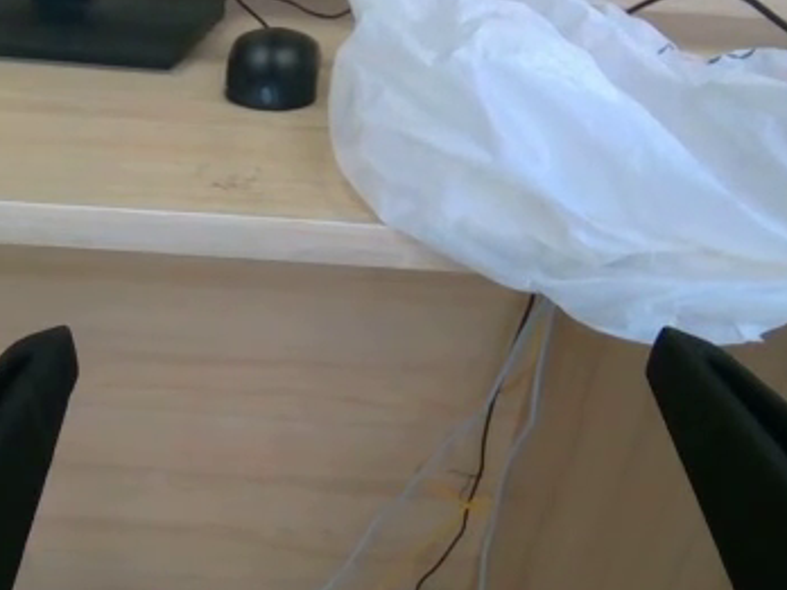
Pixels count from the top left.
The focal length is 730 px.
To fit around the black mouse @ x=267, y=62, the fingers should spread five centimetres.
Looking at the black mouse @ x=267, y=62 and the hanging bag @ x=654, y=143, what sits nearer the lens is the hanging bag.
